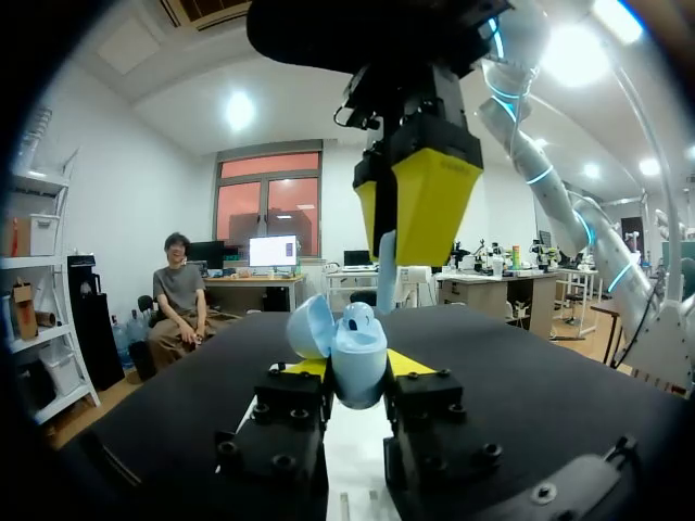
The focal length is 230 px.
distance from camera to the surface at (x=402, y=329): 0.487 m
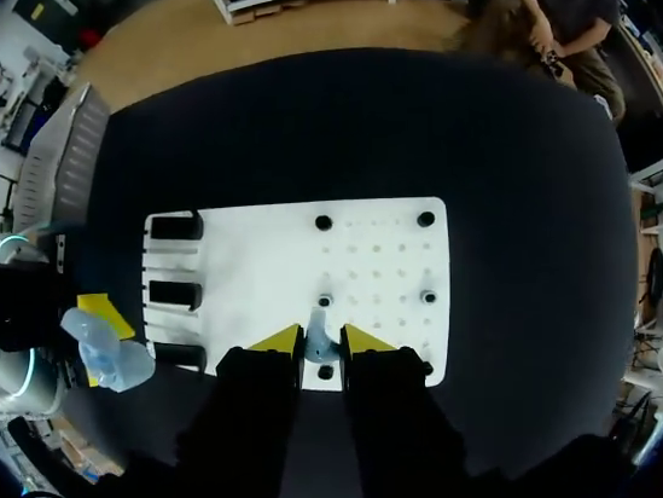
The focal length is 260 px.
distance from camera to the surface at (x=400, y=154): 0.209 m
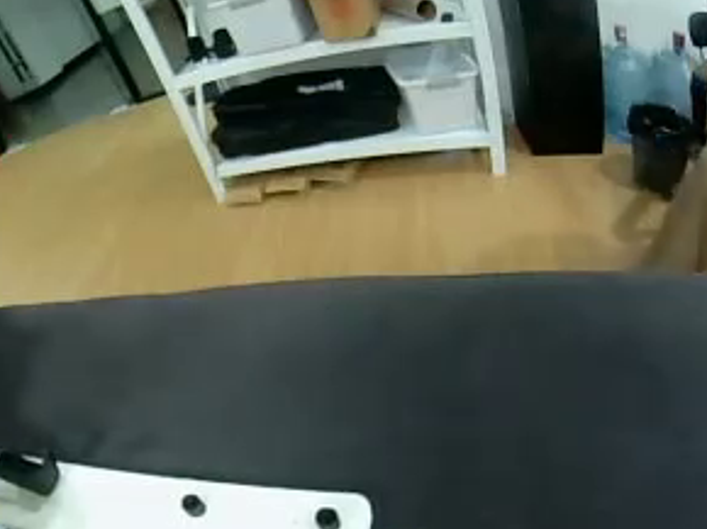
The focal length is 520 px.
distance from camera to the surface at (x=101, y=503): 0.274 m
